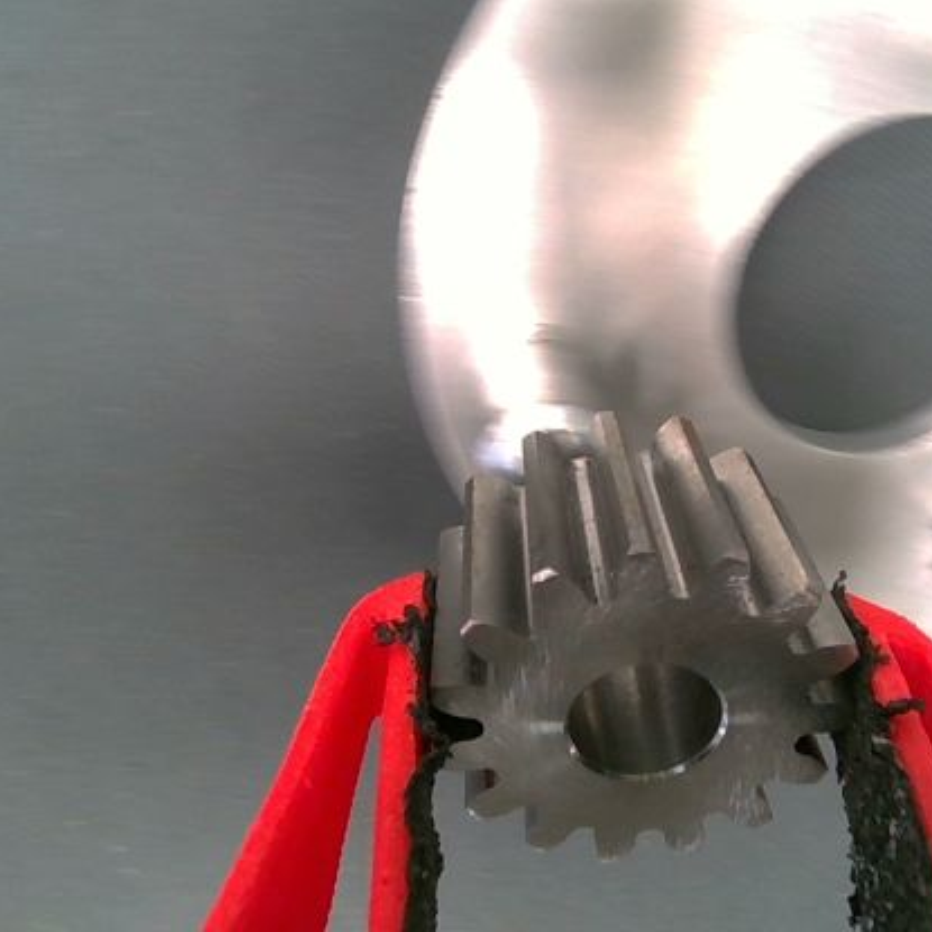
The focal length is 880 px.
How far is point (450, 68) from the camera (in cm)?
11.7
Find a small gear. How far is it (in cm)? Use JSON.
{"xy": [643, 638], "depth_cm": 7.9}
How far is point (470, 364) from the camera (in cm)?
12.3
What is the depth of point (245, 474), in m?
0.139
